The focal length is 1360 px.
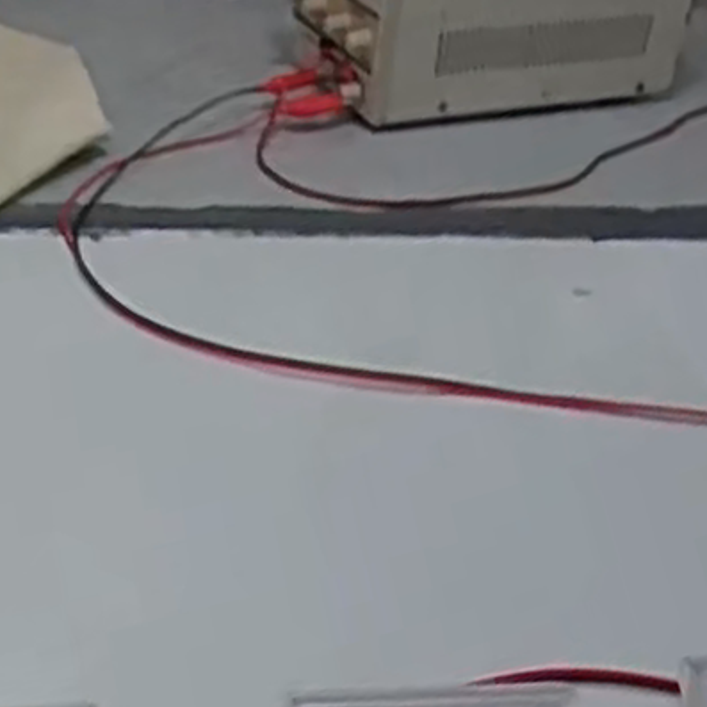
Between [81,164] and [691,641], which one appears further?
[81,164]

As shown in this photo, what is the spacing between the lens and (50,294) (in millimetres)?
679

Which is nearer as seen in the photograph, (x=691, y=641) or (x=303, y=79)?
(x=691, y=641)

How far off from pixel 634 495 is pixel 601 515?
0.02 meters

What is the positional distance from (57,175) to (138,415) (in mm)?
255

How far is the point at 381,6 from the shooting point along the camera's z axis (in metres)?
0.87

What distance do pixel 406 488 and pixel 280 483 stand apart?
5.1cm

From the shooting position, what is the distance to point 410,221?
810 millimetres

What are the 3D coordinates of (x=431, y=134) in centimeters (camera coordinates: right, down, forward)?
(5.4, -15.2, 94.5)

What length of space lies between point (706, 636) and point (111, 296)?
330mm

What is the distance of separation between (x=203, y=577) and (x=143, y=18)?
69.1 cm

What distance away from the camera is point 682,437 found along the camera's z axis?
22.72 inches

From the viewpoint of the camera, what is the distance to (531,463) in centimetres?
54.9

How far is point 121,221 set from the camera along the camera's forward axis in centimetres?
76.1

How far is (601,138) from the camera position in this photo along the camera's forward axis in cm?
103.5

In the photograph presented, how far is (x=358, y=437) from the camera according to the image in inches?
22.13

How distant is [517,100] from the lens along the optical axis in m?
0.97

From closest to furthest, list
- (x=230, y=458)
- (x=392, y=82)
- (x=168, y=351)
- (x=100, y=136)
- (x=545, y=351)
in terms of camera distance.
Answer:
1. (x=230, y=458)
2. (x=168, y=351)
3. (x=545, y=351)
4. (x=100, y=136)
5. (x=392, y=82)

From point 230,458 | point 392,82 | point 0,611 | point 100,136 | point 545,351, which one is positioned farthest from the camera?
point 392,82

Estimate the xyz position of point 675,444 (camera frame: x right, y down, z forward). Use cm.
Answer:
(13.2, 3.7, 57.1)

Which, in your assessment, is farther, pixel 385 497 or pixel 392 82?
pixel 392 82

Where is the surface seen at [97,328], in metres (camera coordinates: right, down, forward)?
(-0.124, -0.012, 0.654)

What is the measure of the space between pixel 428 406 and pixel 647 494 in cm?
9.3
